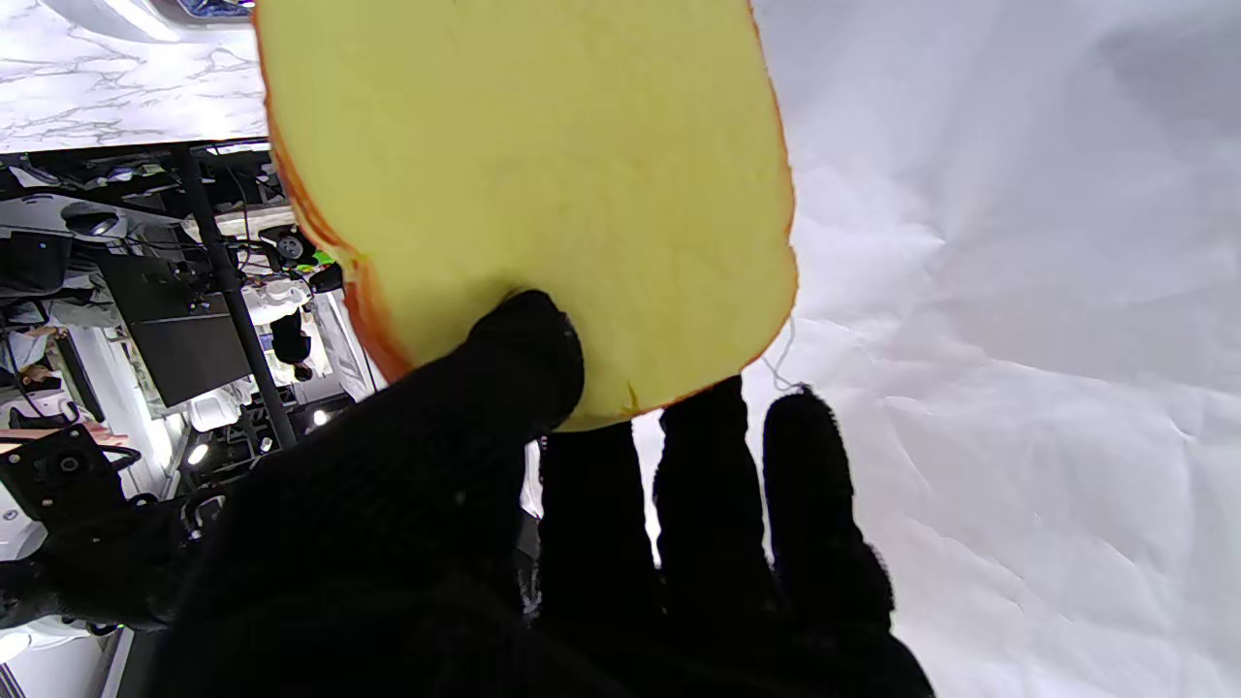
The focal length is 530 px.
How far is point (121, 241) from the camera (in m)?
1.344
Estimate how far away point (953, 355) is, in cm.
63.2
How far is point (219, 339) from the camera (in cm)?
119.1
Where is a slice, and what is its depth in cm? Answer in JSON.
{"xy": [527, 142], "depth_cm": 10.6}
